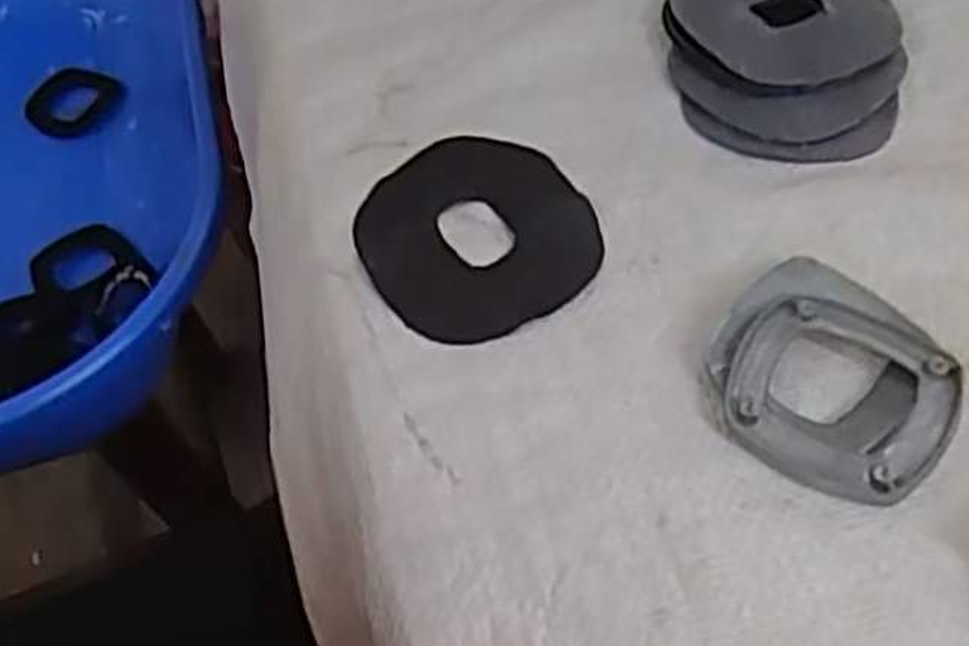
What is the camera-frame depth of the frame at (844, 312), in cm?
32.7
